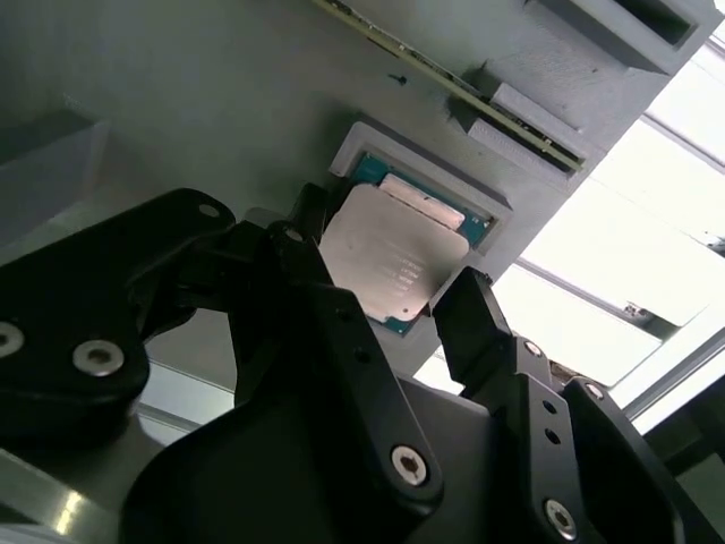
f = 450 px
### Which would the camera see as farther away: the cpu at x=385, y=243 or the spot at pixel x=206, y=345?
Probably the spot at pixel x=206, y=345.

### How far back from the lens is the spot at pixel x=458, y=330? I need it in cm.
Roughly 13.9 cm from the viewpoint.

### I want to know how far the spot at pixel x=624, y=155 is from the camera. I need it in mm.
It's about 148 mm away.

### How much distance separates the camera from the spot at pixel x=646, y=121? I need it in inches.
Depth: 5.6 in.

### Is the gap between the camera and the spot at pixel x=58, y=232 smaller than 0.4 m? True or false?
True

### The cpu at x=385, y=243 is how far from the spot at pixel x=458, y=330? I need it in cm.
My estimate is 3.6 cm.

